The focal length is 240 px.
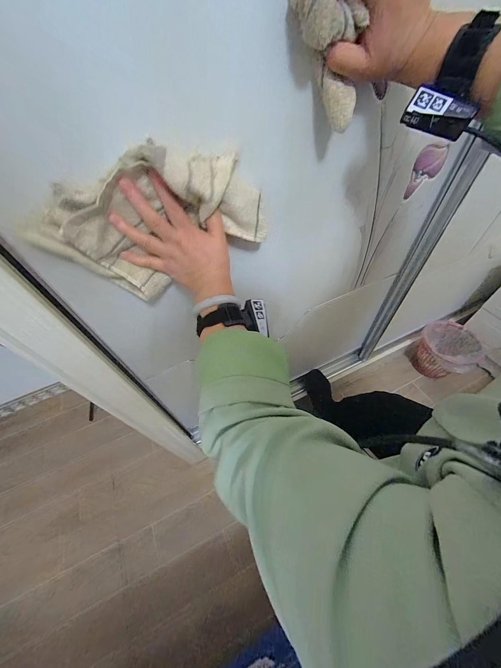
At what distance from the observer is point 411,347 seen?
1.146 m

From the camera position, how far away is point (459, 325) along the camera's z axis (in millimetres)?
1076

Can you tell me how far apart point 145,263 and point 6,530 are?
4.155 feet

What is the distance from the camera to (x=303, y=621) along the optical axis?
131mm

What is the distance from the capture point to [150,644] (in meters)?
0.716

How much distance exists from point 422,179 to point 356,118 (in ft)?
0.760

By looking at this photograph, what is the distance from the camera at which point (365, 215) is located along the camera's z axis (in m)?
0.520

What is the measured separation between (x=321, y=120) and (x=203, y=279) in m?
0.269

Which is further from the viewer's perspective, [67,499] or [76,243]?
[67,499]

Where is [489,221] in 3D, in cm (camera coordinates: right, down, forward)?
(70.5, -33.2, 71.8)

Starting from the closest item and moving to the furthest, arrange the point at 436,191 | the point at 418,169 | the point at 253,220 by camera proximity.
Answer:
the point at 253,220 → the point at 418,169 → the point at 436,191

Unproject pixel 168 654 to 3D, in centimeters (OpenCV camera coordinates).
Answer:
(-24.0, 94.4, 71.6)

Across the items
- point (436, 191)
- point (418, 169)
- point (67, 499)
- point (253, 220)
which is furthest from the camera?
point (67, 499)

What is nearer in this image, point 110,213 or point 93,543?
point 110,213

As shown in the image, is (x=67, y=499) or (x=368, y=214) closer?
(x=368, y=214)

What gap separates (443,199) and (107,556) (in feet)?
4.774

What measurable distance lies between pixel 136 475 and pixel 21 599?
0.463m

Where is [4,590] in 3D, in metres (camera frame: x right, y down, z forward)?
(-0.813, 0.847, 0.805)

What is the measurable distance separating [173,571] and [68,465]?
0.623 metres

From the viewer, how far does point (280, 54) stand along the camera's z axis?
30.6 centimetres

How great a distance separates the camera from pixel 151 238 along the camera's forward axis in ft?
1.094

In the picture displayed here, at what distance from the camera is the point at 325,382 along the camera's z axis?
102.1 cm

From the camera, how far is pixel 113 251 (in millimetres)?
329
